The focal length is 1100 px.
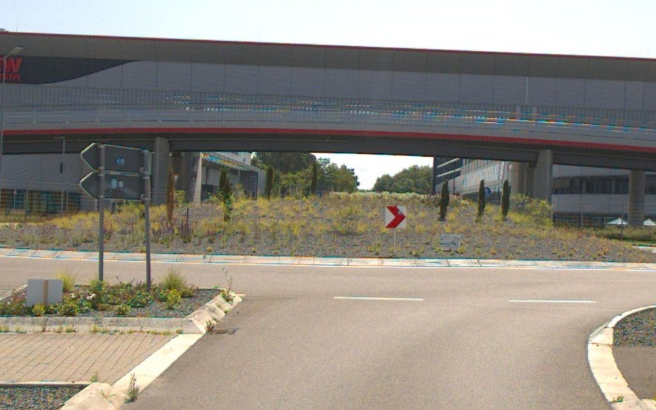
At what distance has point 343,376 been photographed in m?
9.86

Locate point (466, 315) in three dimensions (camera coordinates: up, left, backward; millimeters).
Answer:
(-1454, -1917, -15107)

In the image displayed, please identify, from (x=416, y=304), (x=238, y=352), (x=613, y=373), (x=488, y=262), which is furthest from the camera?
(x=488, y=262)

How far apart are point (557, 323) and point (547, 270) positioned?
1043 centimetres

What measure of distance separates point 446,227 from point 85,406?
24650 mm

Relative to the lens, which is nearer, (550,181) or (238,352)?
(238,352)

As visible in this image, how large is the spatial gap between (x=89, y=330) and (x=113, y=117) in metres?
59.1

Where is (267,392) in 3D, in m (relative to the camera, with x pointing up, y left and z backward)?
(-1.45, 0.49, -8.90)

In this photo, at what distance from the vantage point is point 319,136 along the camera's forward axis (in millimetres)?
72120

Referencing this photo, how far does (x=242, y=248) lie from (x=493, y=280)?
24.9ft

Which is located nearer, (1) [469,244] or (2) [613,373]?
(2) [613,373]

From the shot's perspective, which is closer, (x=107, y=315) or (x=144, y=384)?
(x=144, y=384)

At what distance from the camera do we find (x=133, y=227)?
3199 centimetres

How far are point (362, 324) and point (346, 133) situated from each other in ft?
185

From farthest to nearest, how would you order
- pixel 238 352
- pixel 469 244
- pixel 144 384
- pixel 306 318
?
pixel 469 244 > pixel 306 318 > pixel 238 352 > pixel 144 384

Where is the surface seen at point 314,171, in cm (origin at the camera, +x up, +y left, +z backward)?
(134, 56, -4595)

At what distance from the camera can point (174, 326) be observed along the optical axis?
41.9ft

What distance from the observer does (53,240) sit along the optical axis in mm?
30157

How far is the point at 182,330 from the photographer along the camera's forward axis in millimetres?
12730

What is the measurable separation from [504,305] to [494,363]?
261 inches

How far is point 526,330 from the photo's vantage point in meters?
13.4

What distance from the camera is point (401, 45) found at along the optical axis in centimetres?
7957

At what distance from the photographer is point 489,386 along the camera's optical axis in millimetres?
9351
